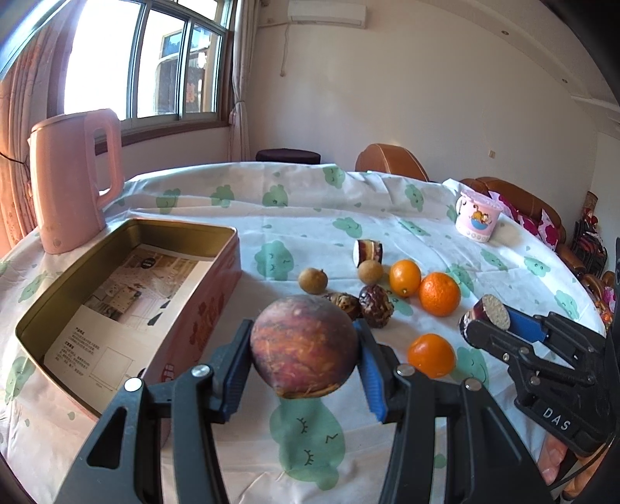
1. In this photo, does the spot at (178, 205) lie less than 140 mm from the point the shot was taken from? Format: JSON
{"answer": false}
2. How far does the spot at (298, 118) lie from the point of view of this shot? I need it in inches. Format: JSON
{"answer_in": 83.2}
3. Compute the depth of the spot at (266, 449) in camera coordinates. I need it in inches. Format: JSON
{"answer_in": 4.0}
